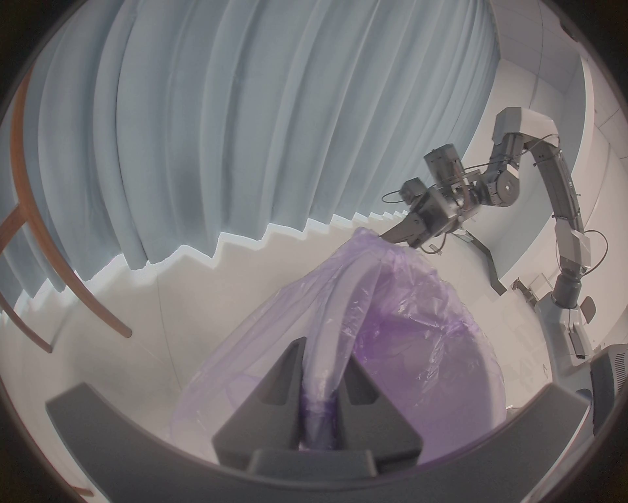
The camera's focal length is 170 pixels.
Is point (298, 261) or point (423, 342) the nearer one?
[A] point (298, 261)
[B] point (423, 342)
B
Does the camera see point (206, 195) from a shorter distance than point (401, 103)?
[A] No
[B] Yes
B
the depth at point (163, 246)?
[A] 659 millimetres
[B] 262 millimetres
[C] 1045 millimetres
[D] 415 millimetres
D
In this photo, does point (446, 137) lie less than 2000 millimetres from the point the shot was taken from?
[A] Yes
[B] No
A
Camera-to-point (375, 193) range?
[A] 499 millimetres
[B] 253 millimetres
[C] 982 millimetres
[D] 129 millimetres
C
